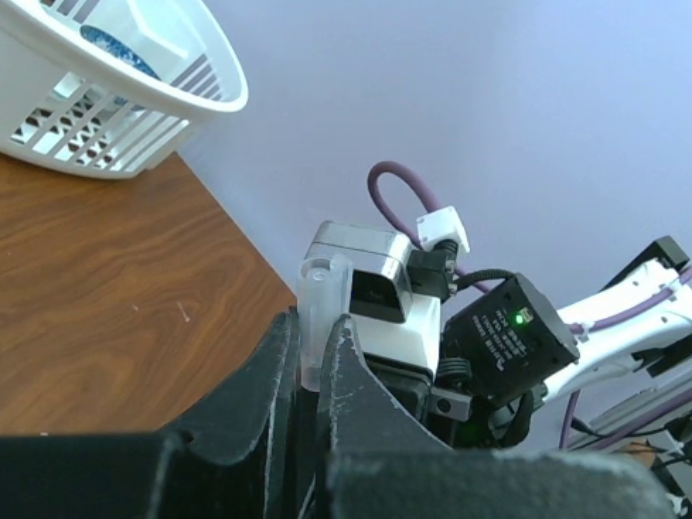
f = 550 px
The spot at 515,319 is 31.2 cm above the work surface.
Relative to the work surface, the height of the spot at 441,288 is 30.6 cm.
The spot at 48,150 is 3.1 cm above the work surface.
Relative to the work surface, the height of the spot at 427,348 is 28.4 cm.
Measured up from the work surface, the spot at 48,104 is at 8.3 cm.
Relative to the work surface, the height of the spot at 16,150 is 2.0 cm.
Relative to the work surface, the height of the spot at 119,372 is 0.0 cm.
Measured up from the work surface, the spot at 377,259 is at 29.7 cm.
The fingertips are 29.7 cm off the work surface.
